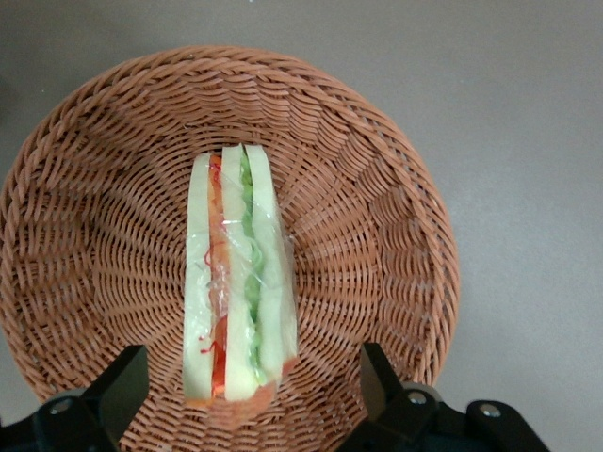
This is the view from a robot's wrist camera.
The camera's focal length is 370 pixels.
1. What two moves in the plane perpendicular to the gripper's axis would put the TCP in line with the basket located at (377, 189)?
right: 5.9cm, then up: 6.6cm
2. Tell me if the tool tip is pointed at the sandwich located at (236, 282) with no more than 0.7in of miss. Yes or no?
no
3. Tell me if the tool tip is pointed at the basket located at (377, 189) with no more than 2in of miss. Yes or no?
no
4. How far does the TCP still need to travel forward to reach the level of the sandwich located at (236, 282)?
1.6cm
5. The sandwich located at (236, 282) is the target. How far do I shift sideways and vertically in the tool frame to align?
left: 2.0cm, then up: 2.6cm
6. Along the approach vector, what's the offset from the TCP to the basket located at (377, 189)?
8.1cm
